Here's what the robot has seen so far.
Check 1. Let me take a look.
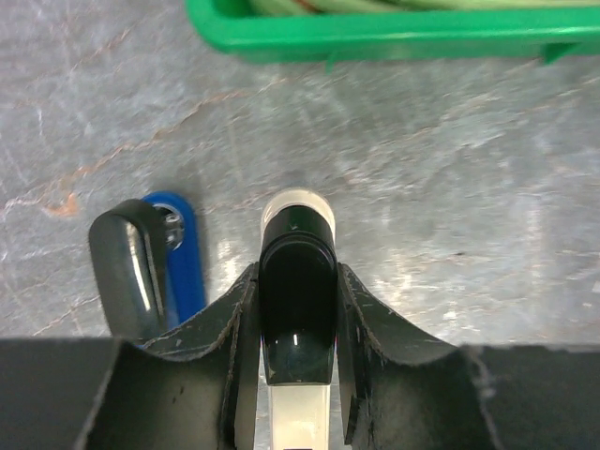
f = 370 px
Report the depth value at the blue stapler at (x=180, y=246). 20.9 centimeters
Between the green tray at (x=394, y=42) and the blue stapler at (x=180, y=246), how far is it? 15.2 centimeters
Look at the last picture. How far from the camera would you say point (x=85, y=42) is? 21.1 centimeters
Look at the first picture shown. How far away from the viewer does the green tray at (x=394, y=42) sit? 15.9 centimeters
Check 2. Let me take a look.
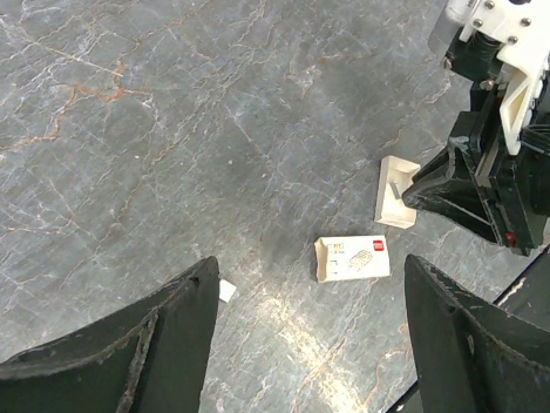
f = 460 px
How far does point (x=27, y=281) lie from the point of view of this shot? 28.4 centimeters
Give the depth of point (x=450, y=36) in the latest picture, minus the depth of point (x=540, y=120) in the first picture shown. -3.9 centimeters
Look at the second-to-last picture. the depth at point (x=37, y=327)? 22.0 centimeters
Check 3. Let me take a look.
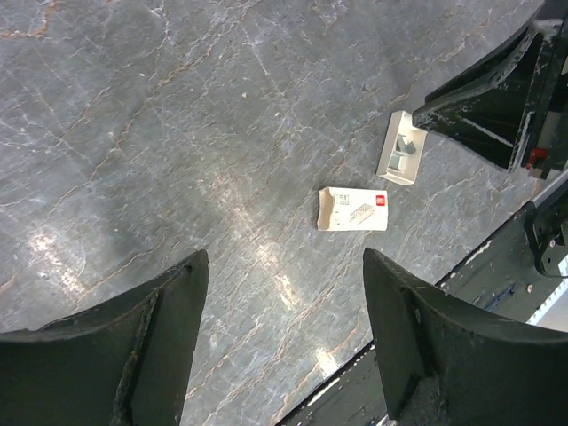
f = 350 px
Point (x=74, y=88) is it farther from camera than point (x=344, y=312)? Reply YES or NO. NO
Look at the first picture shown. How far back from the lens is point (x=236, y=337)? 9.1 centimeters
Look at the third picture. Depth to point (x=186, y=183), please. 21.8 centimeters
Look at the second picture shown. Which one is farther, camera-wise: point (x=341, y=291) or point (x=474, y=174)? Point (x=341, y=291)
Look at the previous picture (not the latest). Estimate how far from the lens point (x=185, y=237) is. 31.6 centimeters
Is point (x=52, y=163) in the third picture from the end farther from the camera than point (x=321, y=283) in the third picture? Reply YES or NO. NO
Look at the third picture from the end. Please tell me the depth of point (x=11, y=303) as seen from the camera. 21.9 centimeters
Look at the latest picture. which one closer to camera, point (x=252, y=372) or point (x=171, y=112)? Point (x=171, y=112)
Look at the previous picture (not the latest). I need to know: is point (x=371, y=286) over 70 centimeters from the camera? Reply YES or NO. NO
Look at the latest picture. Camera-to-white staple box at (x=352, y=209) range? 25.3 centimeters
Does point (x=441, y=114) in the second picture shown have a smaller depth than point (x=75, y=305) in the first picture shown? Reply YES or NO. NO
